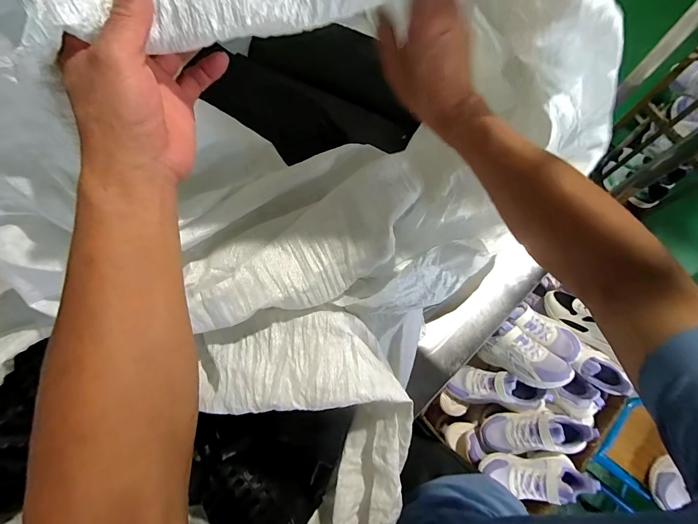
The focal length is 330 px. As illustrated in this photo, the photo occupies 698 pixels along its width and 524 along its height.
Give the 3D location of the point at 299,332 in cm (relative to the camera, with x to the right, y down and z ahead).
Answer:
(-6.0, 8.7, 41.5)

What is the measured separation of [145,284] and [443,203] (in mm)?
348

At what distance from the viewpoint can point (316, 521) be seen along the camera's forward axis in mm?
457

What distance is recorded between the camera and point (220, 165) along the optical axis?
40.1 cm

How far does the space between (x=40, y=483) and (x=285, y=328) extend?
0.844 feet

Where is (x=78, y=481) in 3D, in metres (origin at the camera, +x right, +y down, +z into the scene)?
(-0.137, 0.112, 0.176)

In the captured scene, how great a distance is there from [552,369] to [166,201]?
848mm

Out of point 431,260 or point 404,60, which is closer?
point 404,60

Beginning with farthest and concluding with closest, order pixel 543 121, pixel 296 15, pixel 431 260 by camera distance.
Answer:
pixel 431 260
pixel 543 121
pixel 296 15

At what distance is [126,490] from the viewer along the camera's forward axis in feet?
0.605

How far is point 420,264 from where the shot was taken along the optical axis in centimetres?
42.9

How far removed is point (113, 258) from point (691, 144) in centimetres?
156.5

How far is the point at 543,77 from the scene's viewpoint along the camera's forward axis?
0.343 m

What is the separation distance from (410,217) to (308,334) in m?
0.211

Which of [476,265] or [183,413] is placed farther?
[476,265]

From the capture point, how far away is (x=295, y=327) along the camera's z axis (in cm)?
41.7

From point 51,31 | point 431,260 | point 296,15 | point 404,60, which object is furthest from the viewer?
point 431,260

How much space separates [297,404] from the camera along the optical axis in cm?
39.0

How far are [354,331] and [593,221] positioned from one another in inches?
11.17

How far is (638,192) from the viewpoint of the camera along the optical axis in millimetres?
1310

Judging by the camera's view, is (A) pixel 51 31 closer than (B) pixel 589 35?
Yes

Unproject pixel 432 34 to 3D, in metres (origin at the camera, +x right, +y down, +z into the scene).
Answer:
(0.071, -0.193, 0.276)

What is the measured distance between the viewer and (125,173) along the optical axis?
21.2cm
